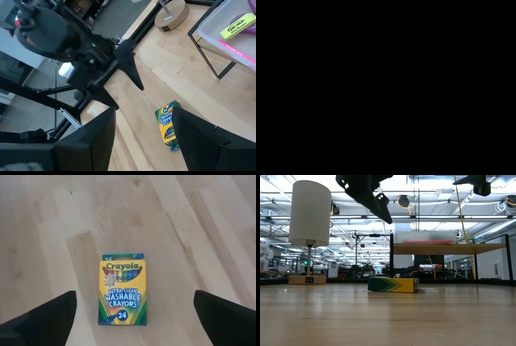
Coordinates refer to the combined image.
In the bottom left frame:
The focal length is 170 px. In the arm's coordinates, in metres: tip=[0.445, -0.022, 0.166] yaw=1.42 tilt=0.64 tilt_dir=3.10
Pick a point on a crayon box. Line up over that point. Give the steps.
Crayon box: at (122, 288)
Spot straight below the gripper: (136, 309)
Gap right in the image ≈ -0.019 m
Gap up in the image ≈ 0.031 m
Image right, in the arm's axes = (cos(yaw), sin(yaw)) = (cos(1.42), sin(1.42)) = (0.150, 0.989)
Image up, in the arm's axes = (-sin(yaw), cos(yaw)) = (-0.989, 0.150)
Move = gap right · image right + gap up · image up = -0.019 · (0.150, 0.989) + 0.031 · (-0.989, 0.150) = (-0.034, -0.014) m
New position = tip + move = (0.445, -0.022) + (-0.034, -0.014) = (0.411, -0.036) m
Distance to move = √((-0.034)² + (-0.014)²) = 0.037 m
Lined up before the move (within 0.02 m)? 0.037 ≥ 0.02, so no
